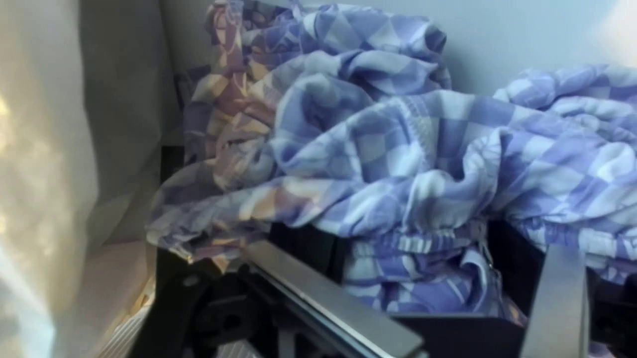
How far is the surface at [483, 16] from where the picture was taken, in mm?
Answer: 171 millimeters
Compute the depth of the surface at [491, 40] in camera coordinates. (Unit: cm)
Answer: 17.4 centimeters
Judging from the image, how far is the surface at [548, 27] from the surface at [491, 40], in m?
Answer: 0.024 meters
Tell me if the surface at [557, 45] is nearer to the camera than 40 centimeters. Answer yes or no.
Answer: Yes
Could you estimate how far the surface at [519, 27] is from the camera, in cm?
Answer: 16.9 centimeters
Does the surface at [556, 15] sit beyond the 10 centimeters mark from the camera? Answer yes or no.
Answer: Yes
